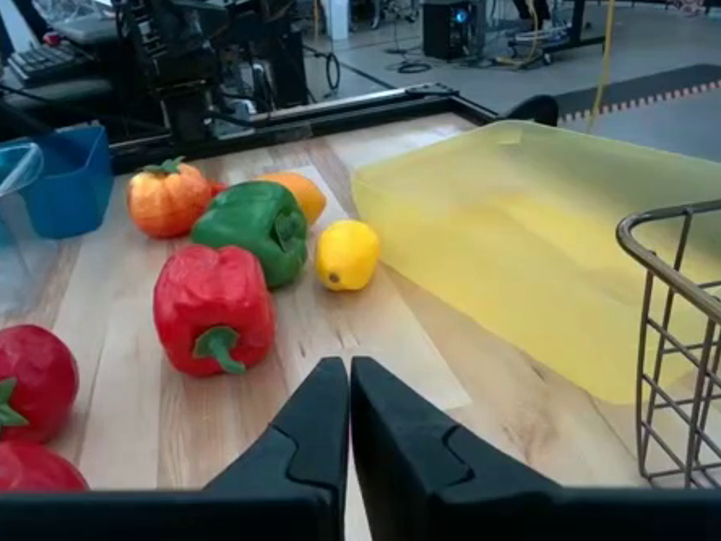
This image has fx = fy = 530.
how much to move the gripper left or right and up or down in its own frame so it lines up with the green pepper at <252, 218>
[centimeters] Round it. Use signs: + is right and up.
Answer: [-4, -3]
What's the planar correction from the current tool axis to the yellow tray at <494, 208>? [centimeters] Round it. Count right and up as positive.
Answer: [17, -4]
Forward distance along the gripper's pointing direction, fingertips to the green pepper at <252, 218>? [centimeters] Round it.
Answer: 28
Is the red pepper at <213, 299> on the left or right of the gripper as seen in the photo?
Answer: left
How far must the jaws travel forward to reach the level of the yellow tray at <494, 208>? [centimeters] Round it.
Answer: 38
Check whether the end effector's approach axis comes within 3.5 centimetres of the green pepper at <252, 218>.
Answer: no
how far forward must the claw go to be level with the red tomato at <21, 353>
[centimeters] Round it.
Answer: 16
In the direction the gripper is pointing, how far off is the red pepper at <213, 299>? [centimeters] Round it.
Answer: 18
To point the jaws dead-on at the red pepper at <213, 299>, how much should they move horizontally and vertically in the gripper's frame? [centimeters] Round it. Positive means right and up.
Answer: [-6, -5]
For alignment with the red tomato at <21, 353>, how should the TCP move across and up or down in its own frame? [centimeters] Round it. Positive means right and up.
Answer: [-16, -7]
